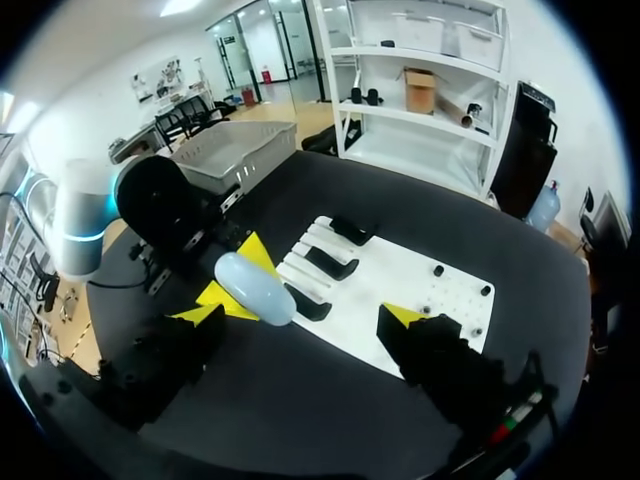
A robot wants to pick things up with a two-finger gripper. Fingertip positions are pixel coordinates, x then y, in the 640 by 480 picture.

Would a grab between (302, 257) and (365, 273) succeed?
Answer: Yes

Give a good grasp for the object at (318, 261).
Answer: [[322, 281], [339, 256]]

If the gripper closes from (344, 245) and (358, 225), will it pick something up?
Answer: Yes

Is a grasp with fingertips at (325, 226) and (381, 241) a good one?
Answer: Yes

